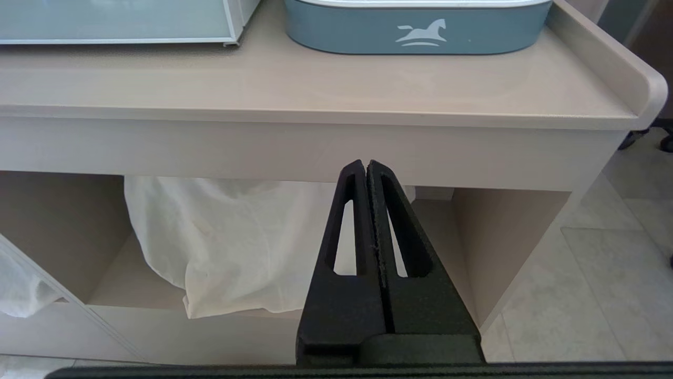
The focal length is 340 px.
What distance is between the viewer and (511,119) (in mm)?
310

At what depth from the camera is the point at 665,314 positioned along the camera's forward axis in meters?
1.08

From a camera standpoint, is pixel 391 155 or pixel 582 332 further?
pixel 582 332

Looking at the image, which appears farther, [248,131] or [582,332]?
[582,332]

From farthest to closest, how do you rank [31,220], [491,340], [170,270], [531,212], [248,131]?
1. [491,340]
2. [170,270]
3. [31,220]
4. [531,212]
5. [248,131]

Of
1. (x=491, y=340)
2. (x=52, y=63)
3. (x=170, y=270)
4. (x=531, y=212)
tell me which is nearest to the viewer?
(x=52, y=63)

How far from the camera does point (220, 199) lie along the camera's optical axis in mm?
581

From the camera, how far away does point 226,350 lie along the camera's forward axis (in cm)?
82.8

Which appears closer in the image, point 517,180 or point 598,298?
point 517,180

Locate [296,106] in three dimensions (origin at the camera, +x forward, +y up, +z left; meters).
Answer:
(0.323, 0.079, 0.038)

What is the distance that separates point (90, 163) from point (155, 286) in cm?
43.1

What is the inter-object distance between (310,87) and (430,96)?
122mm

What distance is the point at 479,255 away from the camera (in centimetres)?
67.9

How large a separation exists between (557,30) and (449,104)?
228mm

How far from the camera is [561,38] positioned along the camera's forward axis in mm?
410

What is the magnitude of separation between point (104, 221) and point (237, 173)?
54.5cm

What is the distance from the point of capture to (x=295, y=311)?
0.69 metres

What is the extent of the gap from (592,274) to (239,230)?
122.6cm

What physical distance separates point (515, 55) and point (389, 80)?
0.534ft

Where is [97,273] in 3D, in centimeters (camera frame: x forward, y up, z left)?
(73.9, -18.7, 52.4)

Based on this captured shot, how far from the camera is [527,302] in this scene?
110.0 cm

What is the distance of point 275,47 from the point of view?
0.42 metres

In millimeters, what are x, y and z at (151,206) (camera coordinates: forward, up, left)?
(597, -31, 326)
